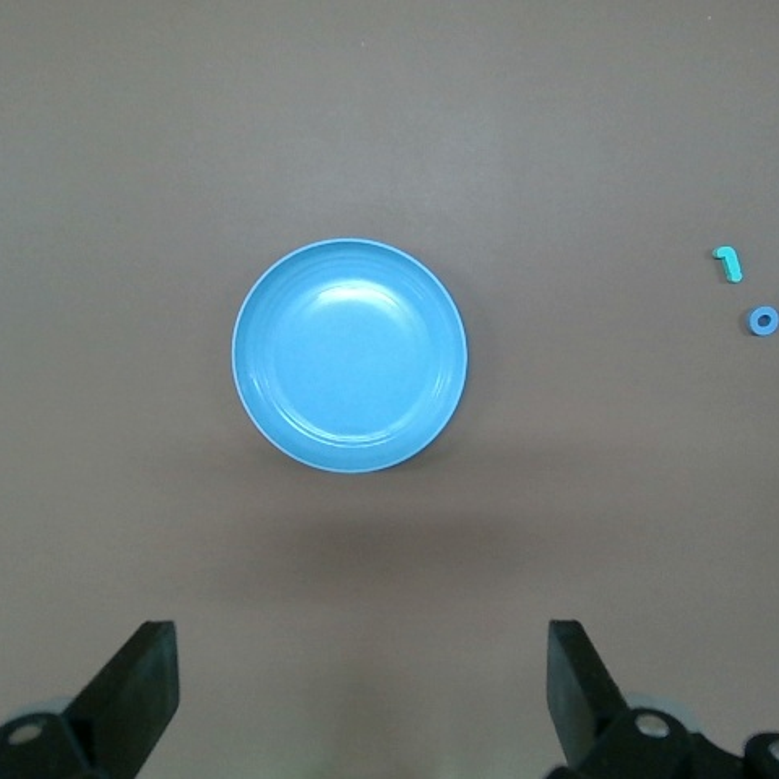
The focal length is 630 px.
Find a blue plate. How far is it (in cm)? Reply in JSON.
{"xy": [351, 348], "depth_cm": 54.5}
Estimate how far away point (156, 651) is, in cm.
13.7
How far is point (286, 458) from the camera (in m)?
0.566
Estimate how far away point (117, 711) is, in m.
0.119
